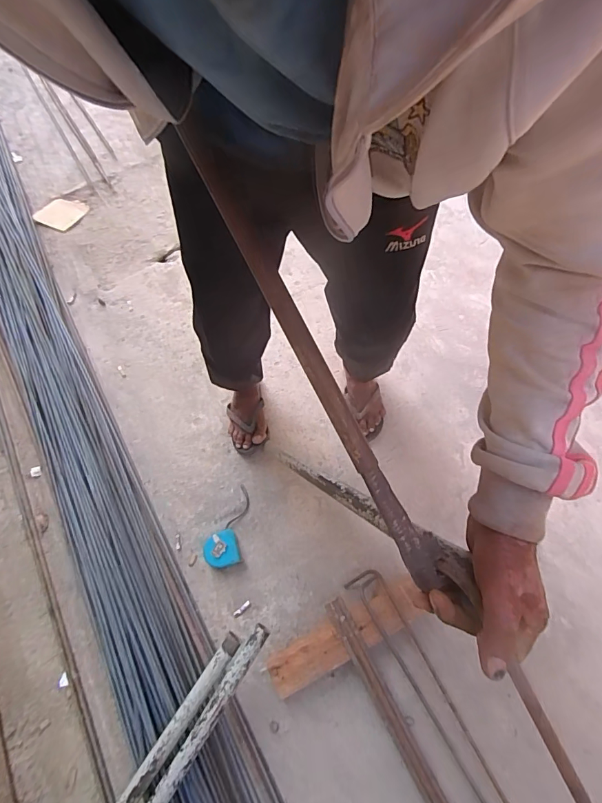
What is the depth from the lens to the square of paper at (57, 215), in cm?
149.7
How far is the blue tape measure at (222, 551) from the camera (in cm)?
92.0
